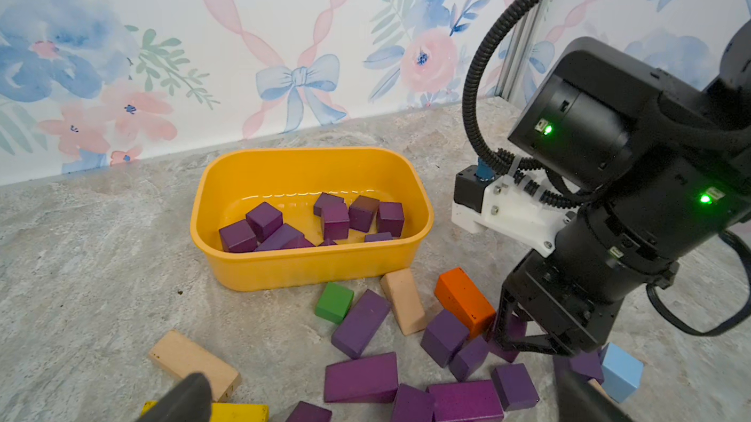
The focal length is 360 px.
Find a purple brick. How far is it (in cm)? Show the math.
Pixel: (362, 321)
Edges: (342, 351), (379, 295)
Apparent size = √((379 - 342)² + (351 - 295)²) = 67 px
True size ≈ 6.1 cm
Depth = focal length × true size / apparent size = 360 × 6.1 / 67 = 32.8 cm
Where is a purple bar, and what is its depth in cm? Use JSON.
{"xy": [465, 401], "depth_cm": 29.7}
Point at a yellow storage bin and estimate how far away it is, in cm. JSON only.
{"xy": [284, 177], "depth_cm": 45.8}
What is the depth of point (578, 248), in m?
0.232
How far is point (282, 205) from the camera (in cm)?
45.9
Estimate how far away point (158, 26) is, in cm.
45.1
